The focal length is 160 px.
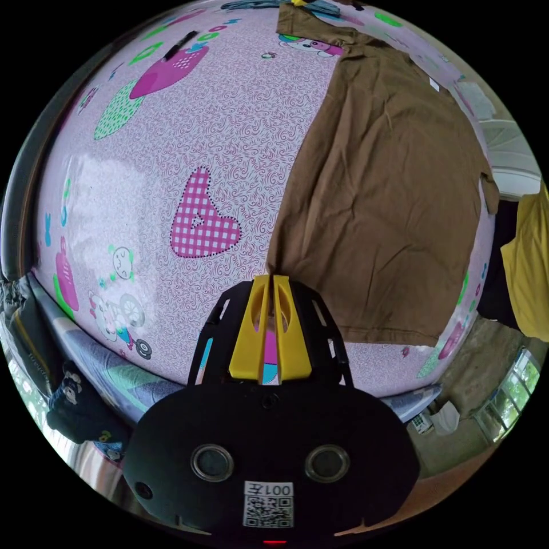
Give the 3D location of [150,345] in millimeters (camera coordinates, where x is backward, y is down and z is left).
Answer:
(-207, 115, 216)

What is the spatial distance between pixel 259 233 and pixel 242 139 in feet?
0.35

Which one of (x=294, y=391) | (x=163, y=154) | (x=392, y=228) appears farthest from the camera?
(x=392, y=228)

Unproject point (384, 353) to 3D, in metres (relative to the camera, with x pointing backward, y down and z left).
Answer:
(-0.246, 0.146, -0.208)

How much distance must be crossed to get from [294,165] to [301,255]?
0.329 ft

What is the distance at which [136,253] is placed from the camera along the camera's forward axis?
160 millimetres

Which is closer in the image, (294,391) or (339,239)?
(294,391)

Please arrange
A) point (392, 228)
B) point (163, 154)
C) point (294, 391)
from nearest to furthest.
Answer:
1. point (294, 391)
2. point (163, 154)
3. point (392, 228)

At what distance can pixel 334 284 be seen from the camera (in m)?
0.20

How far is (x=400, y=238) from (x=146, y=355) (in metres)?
0.46

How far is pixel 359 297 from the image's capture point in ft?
0.67

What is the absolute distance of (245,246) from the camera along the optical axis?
17.0cm

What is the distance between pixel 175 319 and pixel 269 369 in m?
0.16

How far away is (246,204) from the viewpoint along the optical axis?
0.16m

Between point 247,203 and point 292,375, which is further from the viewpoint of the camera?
point 247,203

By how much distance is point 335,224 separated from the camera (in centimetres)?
17.2

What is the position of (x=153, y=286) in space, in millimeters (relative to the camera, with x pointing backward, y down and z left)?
(-176, 11, 165)

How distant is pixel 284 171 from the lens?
14.7 centimetres

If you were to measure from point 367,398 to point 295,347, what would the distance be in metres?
0.04

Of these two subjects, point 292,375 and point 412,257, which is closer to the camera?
point 292,375

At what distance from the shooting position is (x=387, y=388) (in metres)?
0.30

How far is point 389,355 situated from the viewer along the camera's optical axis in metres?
0.25

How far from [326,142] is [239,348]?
21.4cm
